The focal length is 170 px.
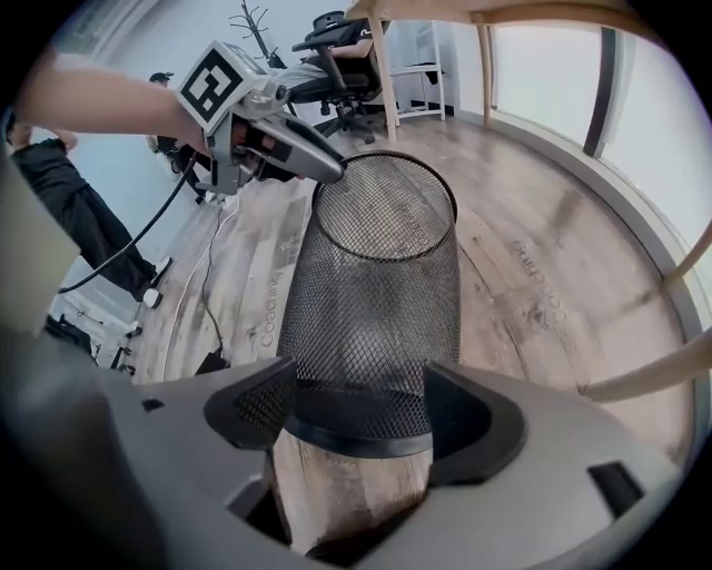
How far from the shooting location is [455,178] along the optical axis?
48.0 centimetres

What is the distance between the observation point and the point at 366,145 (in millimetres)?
867

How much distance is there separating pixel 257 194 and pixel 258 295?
818 millimetres

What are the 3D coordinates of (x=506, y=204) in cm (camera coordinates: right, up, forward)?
(43.0, 22.2, 36.9)

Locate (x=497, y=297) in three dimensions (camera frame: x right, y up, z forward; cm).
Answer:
(26.6, -3.2, 26.6)

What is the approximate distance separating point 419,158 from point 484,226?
47.3 cm

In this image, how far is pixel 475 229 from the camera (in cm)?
35.5

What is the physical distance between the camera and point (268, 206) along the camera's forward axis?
72.5 cm

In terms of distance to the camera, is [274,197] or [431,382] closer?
[431,382]

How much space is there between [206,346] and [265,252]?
0.354 meters

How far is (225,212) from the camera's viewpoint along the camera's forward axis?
3.087ft

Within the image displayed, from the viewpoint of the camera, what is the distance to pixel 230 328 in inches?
15.49

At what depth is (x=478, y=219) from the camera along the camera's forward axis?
14.50 inches

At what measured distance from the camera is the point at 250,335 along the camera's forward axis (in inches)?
14.42

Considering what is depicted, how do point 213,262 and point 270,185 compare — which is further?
point 270,185

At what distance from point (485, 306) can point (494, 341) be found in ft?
0.213

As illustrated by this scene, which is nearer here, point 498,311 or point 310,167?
point 310,167

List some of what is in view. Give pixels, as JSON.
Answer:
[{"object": "person", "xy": [68, 210]}]
